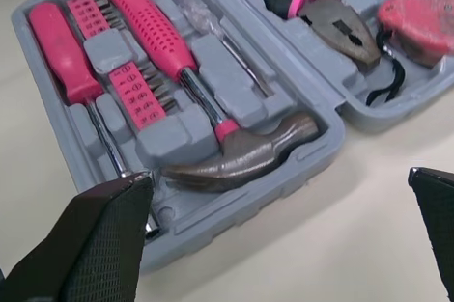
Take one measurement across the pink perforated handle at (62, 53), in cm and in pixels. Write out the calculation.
Actual size ≈ 2.0 cm
Endpoints: (48, 61), (79, 45)
Size in pixels = sqrt((79 - 48)^2 + (61 - 45)^2) = 35 px
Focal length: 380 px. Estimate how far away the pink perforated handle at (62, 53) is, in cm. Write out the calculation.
Distance = focal length * actual size / size in pixels = 380 * 2.0 / 35 = 21.7 cm
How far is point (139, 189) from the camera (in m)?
0.09
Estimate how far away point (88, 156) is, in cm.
18.8
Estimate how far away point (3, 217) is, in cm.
19.3
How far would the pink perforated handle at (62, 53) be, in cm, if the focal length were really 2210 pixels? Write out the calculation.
Distance = focal length * actual size / size in pixels = 2210 * 2.0 / 35 = 126.3 cm
